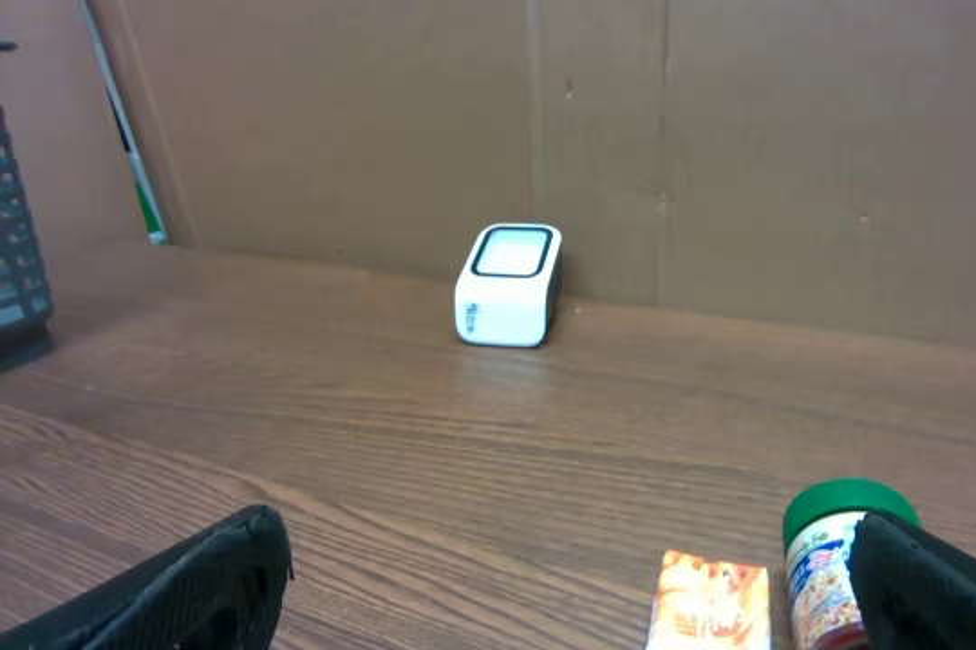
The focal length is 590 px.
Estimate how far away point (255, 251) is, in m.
0.880
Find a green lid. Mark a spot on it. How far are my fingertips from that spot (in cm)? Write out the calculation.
Where the fingertips would meet: pixel (571, 538), depth ≈ 9.5 cm
Green lid: pixel (841, 495), depth ≈ 27.9 cm
Forward = object depth − fingertip depth = 27.9 − 9.5 = 18.4 cm
Right of the fingertips ≈ 12.9 cm
Down from the fingertips ≈ 4.8 cm
Total distance = √(forward² + right² + down²) = √(18.4² + 12.9² + 4.8²) = 23.0 cm
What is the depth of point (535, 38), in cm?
58.8
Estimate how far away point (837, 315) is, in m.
0.580
